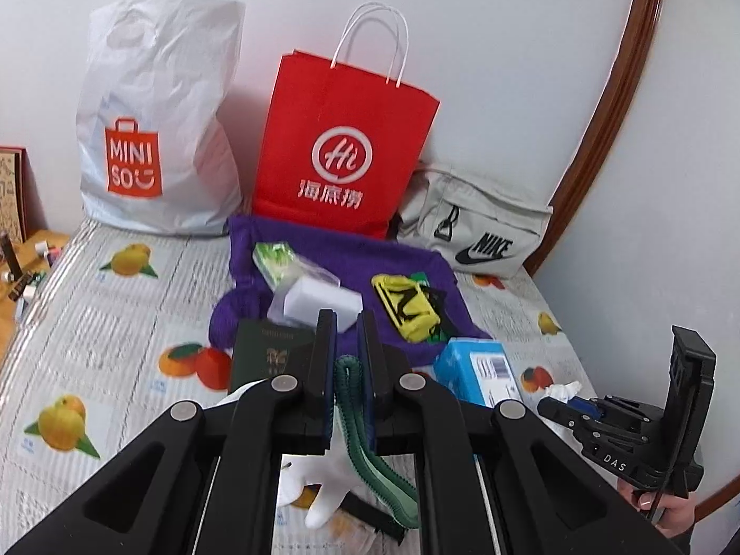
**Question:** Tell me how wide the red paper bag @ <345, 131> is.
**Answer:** about 0.225 meters

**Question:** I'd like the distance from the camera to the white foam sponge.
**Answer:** about 0.350 meters

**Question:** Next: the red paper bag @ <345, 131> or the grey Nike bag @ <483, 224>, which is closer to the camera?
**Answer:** the red paper bag

